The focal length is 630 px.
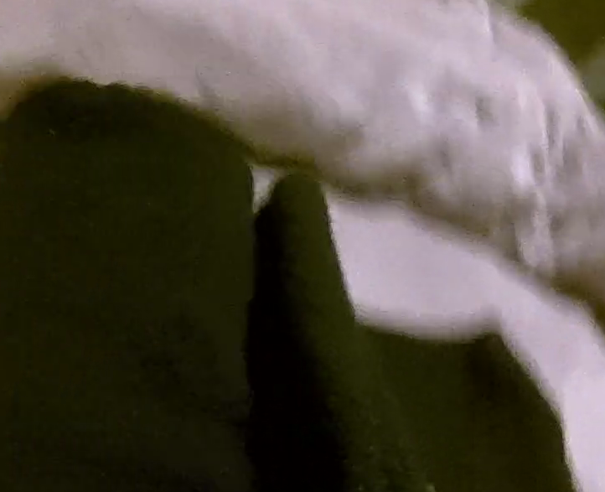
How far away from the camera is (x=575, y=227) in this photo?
1.975 feet

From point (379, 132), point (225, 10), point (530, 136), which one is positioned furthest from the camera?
point (530, 136)

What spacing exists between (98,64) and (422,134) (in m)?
0.28

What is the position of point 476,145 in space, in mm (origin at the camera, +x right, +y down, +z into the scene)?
(159, -97, 567)

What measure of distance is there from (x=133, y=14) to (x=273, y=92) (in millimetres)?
119

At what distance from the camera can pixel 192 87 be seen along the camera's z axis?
0.43 m

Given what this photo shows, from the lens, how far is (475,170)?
0.57 metres

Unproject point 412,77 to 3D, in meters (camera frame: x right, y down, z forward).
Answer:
(0.091, -0.148, 0.527)

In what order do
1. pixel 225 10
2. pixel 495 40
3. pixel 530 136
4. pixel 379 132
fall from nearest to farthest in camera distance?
1. pixel 225 10
2. pixel 379 132
3. pixel 530 136
4. pixel 495 40

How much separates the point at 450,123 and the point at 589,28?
10.108 feet

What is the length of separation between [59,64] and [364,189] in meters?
0.28

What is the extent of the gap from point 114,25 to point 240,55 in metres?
0.09

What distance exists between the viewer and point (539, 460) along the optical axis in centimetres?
35.6

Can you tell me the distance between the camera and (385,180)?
0.55 meters

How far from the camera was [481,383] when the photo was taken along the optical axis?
38.9cm

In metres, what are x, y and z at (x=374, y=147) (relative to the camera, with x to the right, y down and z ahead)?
(0.059, -0.082, 0.520)

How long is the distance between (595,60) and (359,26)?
2940 millimetres

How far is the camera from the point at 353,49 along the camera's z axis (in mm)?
495

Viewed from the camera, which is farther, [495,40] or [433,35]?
[495,40]

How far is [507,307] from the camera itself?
0.55 metres

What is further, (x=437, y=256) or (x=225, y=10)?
(x=437, y=256)

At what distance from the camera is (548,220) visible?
609mm

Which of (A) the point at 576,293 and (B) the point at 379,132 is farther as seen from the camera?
(A) the point at 576,293
